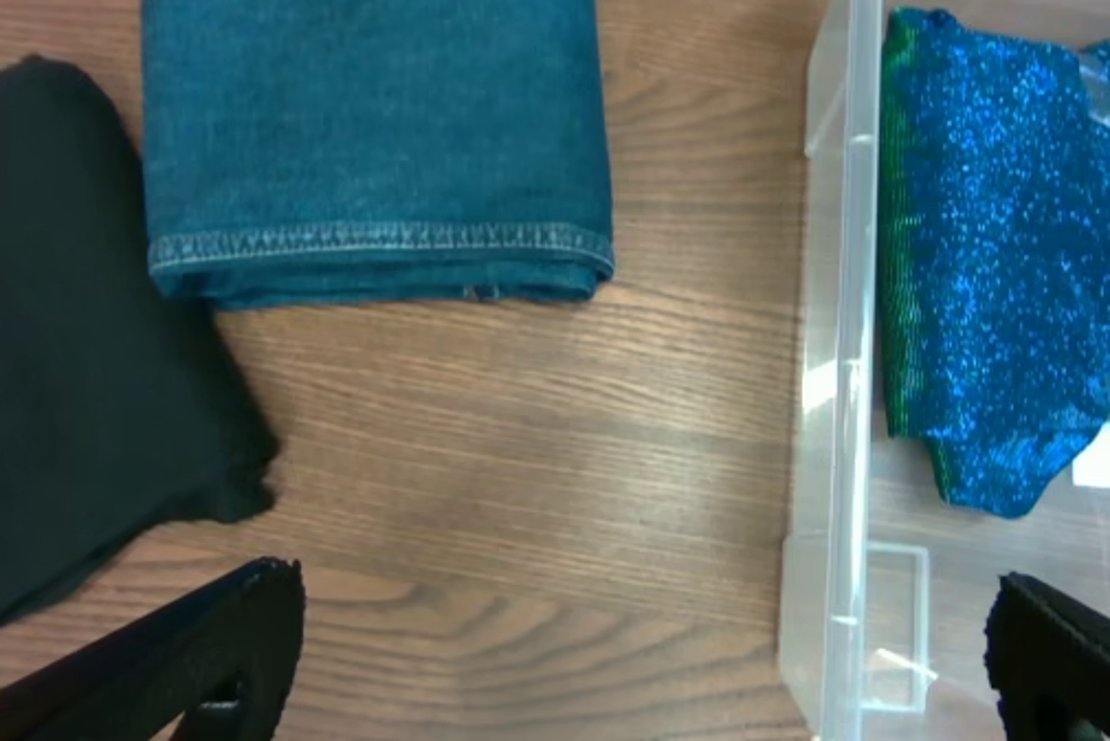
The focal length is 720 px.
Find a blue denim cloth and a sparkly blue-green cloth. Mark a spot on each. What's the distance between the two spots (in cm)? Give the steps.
Blue denim cloth: at (379, 161), depth ≈ 31.6 cm
Sparkly blue-green cloth: at (1091, 304), depth ≈ 33.7 cm
Difference in the image plane ≈ 33.6 cm
Depth difference = 33.7 - 31.6 = 2.1 cm
Distance = sqrt(difference in the image plane^2 + depth difference^2) = sqrt(33.6^2 + 2.1^2) = 33.7 cm
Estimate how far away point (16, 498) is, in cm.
29.5
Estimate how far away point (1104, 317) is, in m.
0.337
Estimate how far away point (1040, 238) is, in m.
0.340
